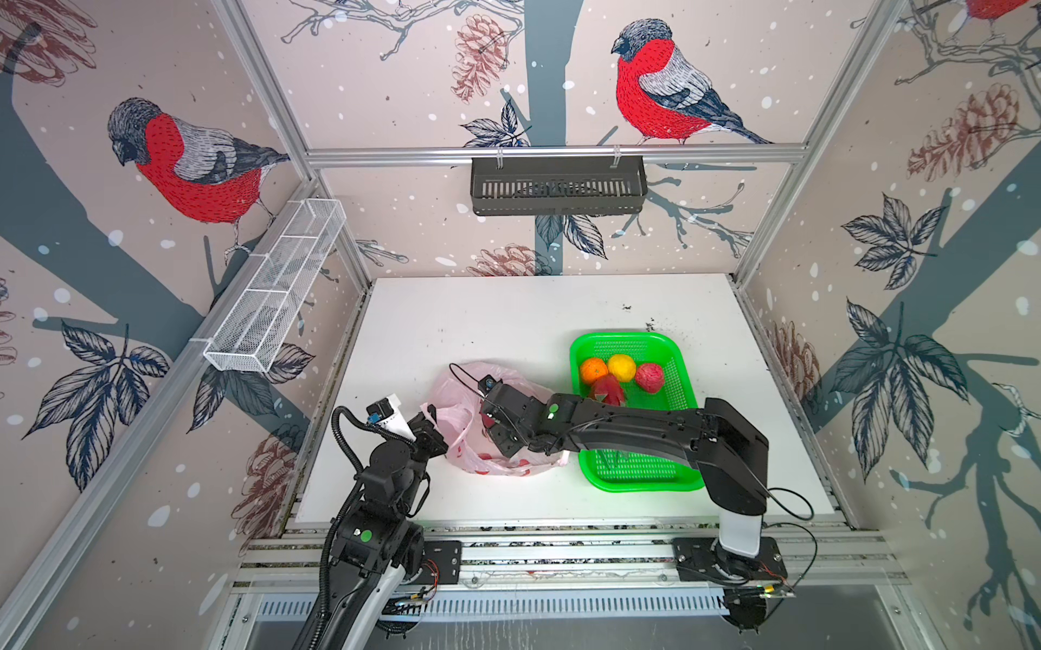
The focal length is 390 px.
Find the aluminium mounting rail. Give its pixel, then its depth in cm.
(264, 559), 76.6 cm
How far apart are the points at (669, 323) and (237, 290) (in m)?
1.03
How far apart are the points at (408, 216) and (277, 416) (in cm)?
59.9
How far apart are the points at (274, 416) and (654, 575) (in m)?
0.85
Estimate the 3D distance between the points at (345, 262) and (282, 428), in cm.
51.9
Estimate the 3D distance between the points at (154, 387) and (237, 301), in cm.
18.0
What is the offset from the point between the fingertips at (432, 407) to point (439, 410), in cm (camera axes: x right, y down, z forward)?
1.4, 0.8, 0.5
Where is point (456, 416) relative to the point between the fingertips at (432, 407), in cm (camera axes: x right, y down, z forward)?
4.7, 2.0, 0.8
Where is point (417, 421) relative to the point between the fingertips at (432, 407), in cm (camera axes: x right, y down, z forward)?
-0.8, 0.7, -7.7
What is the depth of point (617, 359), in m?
0.97
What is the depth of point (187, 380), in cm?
60.4
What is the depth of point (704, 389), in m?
0.99
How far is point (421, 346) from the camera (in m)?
1.10
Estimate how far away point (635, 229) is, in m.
1.18
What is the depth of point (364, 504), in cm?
60.2
